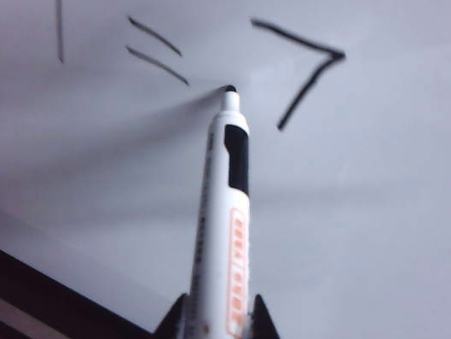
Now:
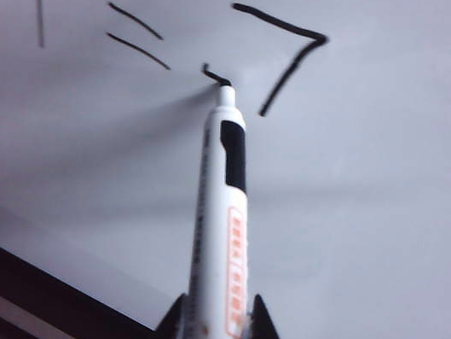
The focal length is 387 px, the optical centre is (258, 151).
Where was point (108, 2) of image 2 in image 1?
[128, 17]
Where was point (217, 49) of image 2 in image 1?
[235, 63]
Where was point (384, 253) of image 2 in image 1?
[392, 260]
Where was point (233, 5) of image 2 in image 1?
[251, 20]
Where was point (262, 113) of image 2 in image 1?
[280, 127]
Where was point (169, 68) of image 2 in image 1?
[188, 83]
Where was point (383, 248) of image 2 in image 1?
[391, 255]
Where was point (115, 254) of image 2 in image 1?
[121, 260]
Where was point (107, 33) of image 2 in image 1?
[128, 49]
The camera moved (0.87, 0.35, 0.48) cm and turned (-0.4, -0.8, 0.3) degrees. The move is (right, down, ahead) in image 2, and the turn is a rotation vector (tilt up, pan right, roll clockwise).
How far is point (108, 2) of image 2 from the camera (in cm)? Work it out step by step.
Match in image 1: (128, 17)
Lens distortion: small
With the camera's turn undone = (128, 17) rotated by (0.4, 0.8, -0.3) degrees = (133, 15)
Shift in x = 133 − 108 = 25 px
Pixels from centre = 133 − 258 = -125 px
Depth = (focal length × move right − pixels from centre × move ahead) / shift = (387 × 0.87 − (-125) × 0.48) / 25 = (336.69 − (-60)) / 25 = 396.69 / 25 = 15.9 cm
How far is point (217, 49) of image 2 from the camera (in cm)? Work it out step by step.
Match in image 1: (235, 63)
Lens distortion: small
With the camera's turn undone = (235, 63) rotated by (0.4, 0.8, -0.3) degrees = (240, 60)
Shift in x = 240 − 217 = 23 px
Pixels from centre = 240 − 258 = -18 px
Depth = (focal length × move right − pixels from centre × move ahead) / shift = (387 × 0.87 − (-18) × 0.48) / 23 = (336.69 − (-8.64)) / 23 = 345.33 / 23 = 15.0 cm
